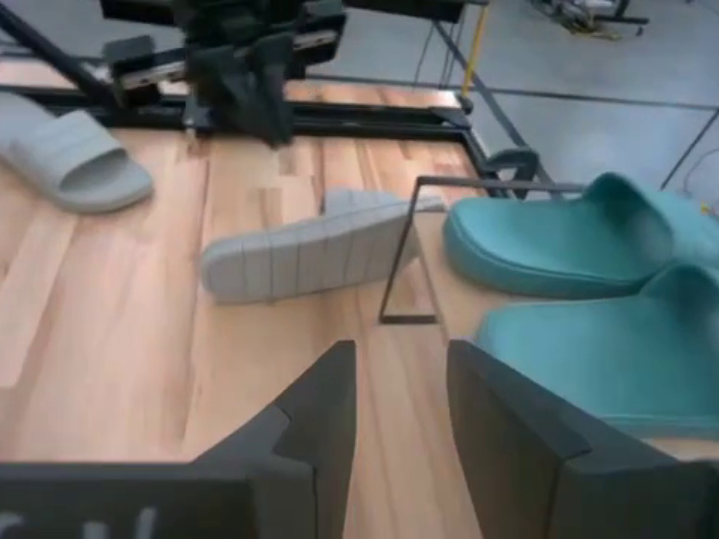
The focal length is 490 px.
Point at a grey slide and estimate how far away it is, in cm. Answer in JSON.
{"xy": [74, 163], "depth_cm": 54.6}
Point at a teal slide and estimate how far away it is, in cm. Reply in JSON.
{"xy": [692, 360], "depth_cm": 29.9}
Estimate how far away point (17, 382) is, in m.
0.41
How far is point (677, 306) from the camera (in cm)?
32.2
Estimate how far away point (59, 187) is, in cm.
54.5
